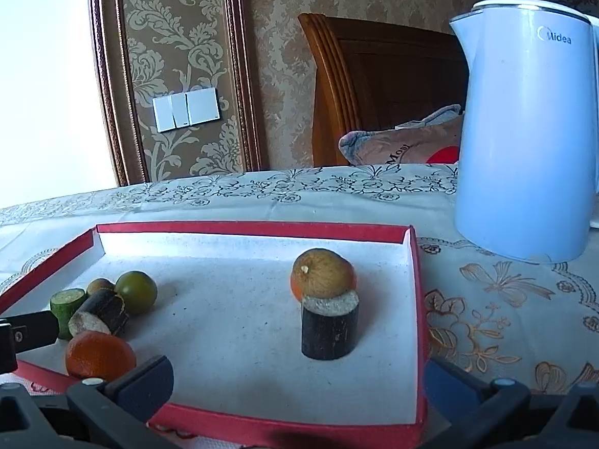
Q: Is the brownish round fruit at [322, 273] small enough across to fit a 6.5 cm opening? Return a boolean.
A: true
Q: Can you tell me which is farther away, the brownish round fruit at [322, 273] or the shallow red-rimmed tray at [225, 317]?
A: the shallow red-rimmed tray
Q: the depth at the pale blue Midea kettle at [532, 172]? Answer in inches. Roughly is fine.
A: 11 in
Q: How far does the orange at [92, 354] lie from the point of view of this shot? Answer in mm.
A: 183 mm
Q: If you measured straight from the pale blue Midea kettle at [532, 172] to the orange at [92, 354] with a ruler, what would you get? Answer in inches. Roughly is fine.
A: 13 in
